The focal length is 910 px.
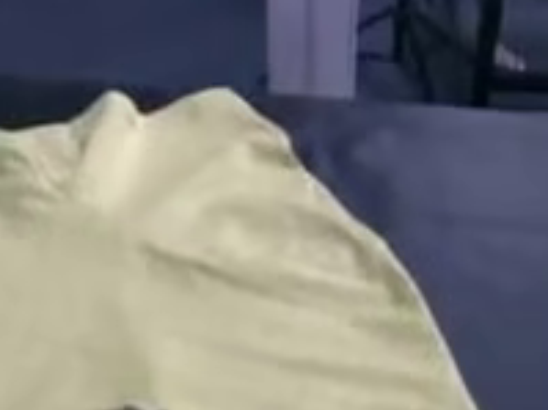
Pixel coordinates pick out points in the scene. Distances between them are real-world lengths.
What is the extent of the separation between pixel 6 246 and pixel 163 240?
74 mm

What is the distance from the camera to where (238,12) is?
3.049 meters

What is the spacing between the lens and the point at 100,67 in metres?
2.682

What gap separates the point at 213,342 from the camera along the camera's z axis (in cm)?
35.7

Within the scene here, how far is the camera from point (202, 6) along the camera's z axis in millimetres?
3106

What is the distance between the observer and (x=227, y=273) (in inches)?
15.70

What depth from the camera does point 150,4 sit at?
10.295ft

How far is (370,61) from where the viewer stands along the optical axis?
256.4 cm

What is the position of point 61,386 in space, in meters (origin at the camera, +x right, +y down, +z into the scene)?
(-0.080, 0.069, 0.333)

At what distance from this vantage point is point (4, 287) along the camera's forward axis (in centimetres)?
38.7

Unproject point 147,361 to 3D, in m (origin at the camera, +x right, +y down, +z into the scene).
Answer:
(-0.049, 0.061, 0.346)

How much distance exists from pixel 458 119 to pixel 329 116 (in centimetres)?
7.1

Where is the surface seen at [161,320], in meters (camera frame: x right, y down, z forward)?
(-0.047, 0.047, 0.369)

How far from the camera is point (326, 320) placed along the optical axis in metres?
0.371

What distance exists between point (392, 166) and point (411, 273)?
0.095 metres

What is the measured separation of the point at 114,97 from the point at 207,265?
0.499 feet

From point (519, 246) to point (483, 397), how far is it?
103 millimetres
